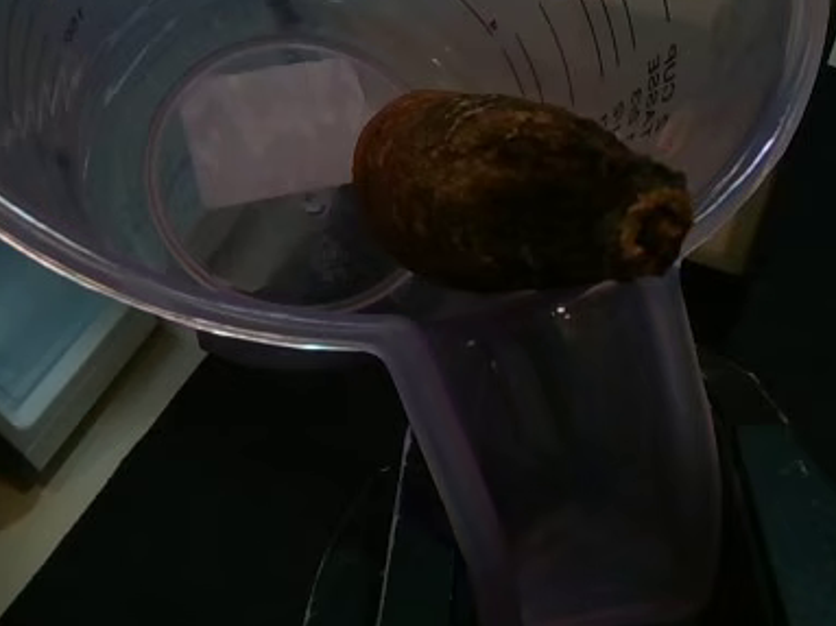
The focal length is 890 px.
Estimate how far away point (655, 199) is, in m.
0.063
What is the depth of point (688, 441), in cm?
7.5
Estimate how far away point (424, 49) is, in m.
0.172
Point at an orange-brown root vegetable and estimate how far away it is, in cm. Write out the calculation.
Pixel: (518, 190)
Endpoints: (515, 292), (529, 100)
Apparent span = √((529 - 515)² + (292 - 100)²) = 193 px
Real span ≈ 1.6 cm
Distance = focal length × real span / apparent span = 890 × 1.6 / 193 = 7.4 cm
